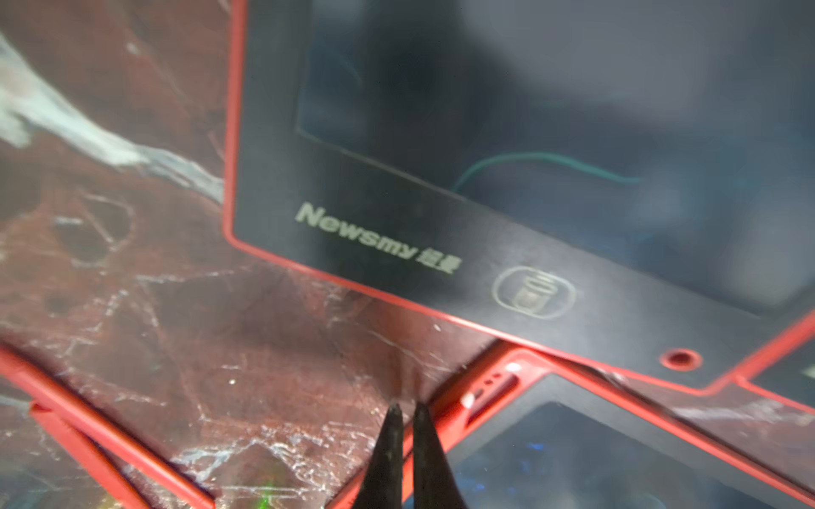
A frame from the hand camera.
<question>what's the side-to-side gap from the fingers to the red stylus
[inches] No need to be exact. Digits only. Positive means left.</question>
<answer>+5</answer>
